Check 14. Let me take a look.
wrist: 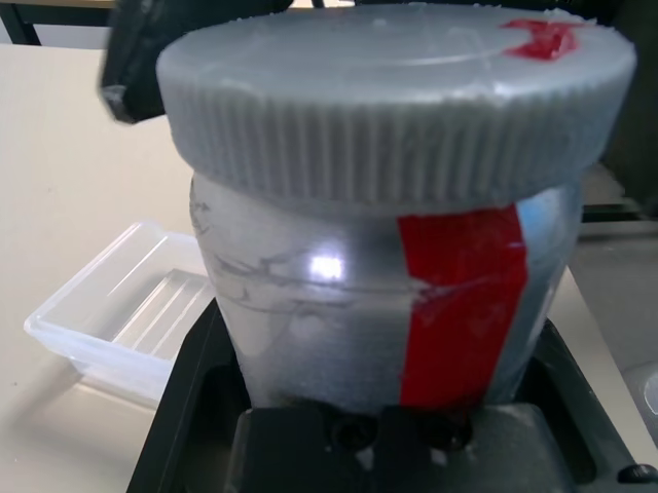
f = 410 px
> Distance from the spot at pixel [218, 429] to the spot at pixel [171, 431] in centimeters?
1.3cm.
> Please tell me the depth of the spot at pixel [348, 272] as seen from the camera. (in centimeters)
5.4cm.
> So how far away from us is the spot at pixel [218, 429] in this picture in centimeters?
7.9cm.
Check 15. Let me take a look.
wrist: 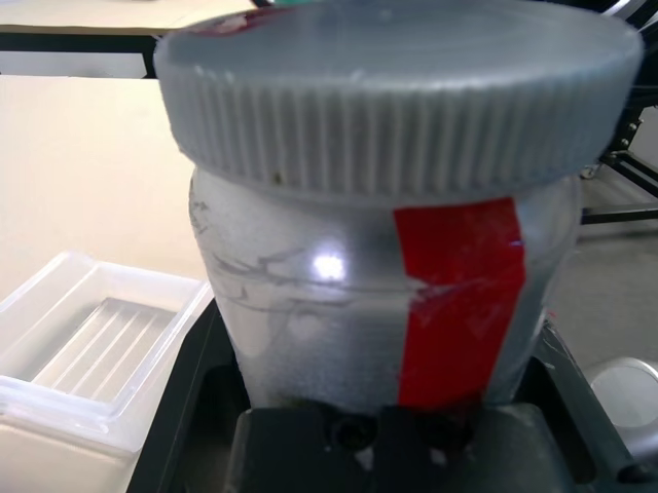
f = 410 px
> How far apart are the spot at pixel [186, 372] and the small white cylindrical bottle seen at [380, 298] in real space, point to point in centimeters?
4.3cm.
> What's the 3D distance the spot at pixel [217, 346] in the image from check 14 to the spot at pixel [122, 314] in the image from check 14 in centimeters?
19.5cm.
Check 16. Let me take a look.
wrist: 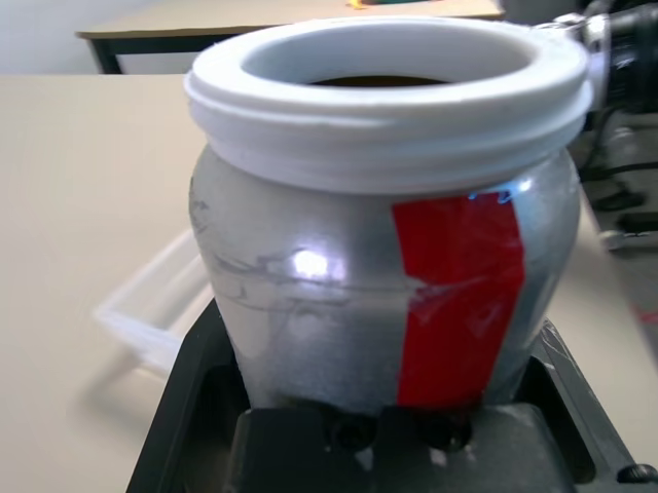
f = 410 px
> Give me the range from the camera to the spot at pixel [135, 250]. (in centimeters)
34.2cm.
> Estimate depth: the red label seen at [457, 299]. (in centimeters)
5.4cm.
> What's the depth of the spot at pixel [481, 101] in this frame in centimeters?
4.5cm.
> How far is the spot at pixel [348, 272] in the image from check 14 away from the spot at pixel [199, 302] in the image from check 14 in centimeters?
22.6cm.
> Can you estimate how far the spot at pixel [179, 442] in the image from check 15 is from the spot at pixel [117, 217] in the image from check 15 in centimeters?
33.8cm.
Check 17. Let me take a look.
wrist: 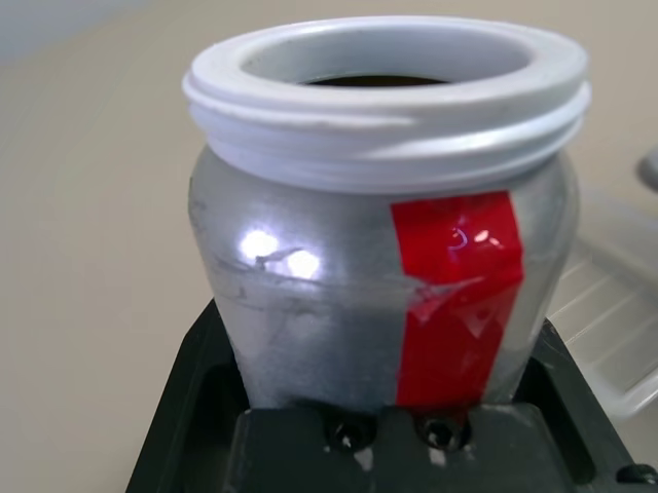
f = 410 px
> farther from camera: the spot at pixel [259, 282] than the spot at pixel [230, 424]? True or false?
False.
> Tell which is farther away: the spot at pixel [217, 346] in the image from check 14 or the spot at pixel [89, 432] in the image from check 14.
The spot at pixel [89, 432] in the image from check 14.
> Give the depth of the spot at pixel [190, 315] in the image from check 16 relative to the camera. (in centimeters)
27.5cm.
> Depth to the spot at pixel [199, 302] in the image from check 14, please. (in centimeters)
26.1cm.
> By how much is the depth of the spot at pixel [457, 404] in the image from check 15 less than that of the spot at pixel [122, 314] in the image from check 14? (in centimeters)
18.0cm.
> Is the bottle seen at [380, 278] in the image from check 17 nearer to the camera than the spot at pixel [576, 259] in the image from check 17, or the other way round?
The bottle seen at [380, 278] in the image from check 17.
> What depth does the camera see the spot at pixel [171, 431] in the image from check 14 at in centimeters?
6.9cm.
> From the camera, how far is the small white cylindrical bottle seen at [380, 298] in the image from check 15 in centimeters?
5.5cm.
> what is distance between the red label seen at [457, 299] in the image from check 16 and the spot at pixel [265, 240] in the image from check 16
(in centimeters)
2.7cm.
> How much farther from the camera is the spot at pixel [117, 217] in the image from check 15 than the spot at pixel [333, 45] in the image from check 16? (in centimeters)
27.4cm.
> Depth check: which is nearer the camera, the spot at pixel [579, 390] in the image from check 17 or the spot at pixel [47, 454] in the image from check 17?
The spot at pixel [579, 390] in the image from check 17.
